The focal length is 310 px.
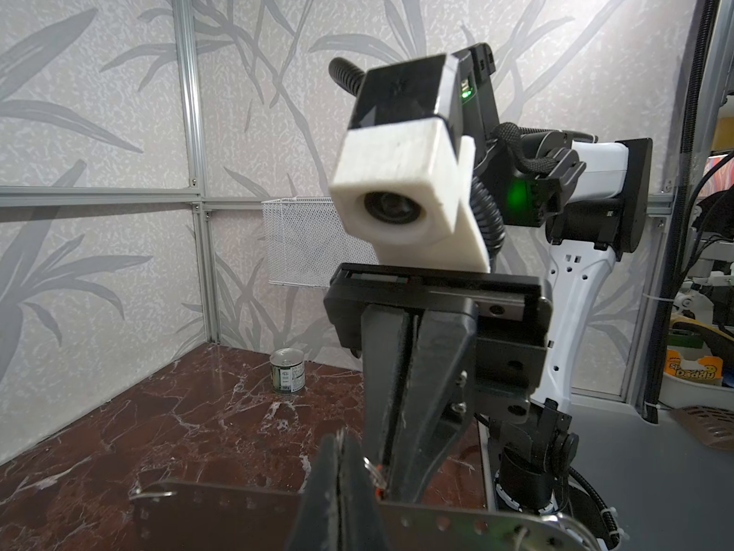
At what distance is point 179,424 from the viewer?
0.552m

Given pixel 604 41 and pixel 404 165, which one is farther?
pixel 604 41

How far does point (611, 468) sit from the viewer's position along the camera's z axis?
1.707 feet

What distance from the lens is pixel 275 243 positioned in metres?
0.759

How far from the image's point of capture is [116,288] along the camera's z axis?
64.7 cm

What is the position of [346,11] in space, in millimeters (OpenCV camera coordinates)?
(-46, -529, 671)

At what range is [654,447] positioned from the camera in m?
0.567

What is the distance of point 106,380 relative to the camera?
63.1cm

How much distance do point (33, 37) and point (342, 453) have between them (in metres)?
0.799

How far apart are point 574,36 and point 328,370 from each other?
2.558ft

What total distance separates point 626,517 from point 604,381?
30.9cm

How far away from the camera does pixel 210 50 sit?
76.0 centimetres

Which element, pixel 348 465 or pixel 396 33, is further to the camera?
pixel 396 33

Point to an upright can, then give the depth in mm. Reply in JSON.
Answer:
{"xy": [288, 376], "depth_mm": 645}

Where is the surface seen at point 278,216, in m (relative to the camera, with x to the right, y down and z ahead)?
(-0.216, -0.134, 0.749)

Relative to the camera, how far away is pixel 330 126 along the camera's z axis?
73.0 centimetres

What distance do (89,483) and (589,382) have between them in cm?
91.5

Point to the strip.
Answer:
[451,521]

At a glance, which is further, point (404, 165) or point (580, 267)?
point (580, 267)
